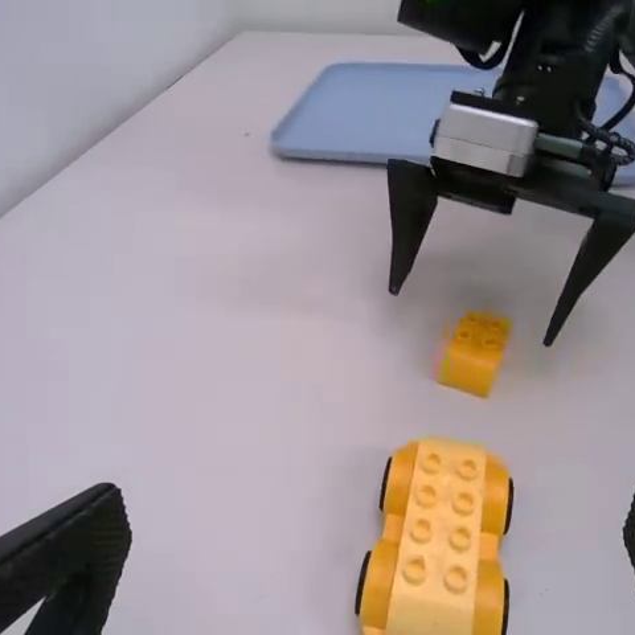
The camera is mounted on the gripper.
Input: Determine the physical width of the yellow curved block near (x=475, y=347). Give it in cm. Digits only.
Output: 3.2
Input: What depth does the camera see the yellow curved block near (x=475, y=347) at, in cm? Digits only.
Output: 30.6
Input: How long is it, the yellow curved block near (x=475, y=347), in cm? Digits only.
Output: 5.1
